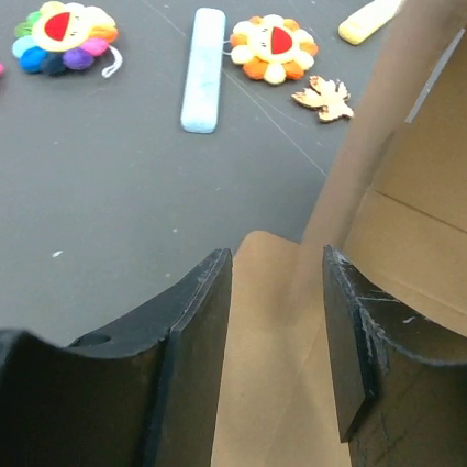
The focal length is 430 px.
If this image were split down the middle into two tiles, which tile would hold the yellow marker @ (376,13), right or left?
Right.
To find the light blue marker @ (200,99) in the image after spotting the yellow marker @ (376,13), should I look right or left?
Left.
